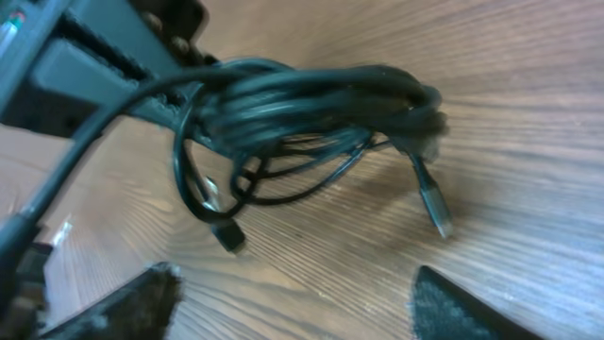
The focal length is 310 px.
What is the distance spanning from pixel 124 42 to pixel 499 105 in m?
0.206

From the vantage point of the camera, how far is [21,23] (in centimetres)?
11.5

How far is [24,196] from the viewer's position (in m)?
0.656

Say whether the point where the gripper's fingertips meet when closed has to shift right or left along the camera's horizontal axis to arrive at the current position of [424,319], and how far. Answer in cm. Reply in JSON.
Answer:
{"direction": "right", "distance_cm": 3.6}

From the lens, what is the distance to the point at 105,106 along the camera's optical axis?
0.380 feet

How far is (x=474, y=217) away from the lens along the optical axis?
0.173 meters

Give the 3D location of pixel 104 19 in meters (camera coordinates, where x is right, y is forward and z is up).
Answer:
(-0.072, 0.112, 0.055)

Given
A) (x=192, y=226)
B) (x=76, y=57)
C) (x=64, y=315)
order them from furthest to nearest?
(x=64, y=315)
(x=192, y=226)
(x=76, y=57)

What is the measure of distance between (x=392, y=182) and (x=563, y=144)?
9.6cm

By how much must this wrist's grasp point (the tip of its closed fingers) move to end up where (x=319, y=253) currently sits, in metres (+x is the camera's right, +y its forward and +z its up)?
(0.015, 0.134, -0.028)

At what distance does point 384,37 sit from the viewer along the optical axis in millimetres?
287

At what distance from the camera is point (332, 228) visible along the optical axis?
0.231 metres

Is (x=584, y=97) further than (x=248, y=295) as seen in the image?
No

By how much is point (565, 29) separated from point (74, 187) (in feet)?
2.894

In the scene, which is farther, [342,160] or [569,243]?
[342,160]

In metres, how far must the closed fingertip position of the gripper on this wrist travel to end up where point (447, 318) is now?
0.042

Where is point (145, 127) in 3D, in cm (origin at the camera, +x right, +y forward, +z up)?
(-32.5, 64.5, 8.6)

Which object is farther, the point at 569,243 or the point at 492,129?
the point at 492,129

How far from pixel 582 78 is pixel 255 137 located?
0.188 metres

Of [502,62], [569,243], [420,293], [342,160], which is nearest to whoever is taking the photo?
[420,293]

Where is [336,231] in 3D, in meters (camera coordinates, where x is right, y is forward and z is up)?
(0.027, 0.228, -0.047)

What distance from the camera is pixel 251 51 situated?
46.3 centimetres

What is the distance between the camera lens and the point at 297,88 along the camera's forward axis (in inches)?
3.69

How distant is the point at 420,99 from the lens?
0.380ft

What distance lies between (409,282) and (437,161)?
8.0 centimetres

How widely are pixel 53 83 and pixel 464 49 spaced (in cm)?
24.8

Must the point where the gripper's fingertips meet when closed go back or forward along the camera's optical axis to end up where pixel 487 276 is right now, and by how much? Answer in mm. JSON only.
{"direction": "forward", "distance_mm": 62}
